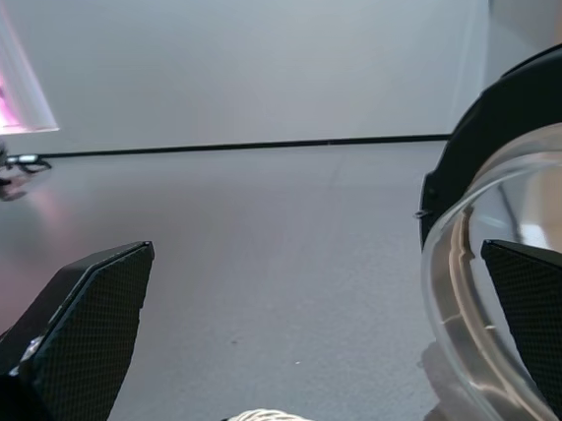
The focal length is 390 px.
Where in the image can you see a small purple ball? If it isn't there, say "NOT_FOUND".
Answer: NOT_FOUND
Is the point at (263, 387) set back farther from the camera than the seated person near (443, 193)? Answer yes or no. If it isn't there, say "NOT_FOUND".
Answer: NOT_FOUND
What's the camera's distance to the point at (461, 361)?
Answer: 377 mm
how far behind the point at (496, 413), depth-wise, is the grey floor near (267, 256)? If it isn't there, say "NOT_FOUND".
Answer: 815 mm
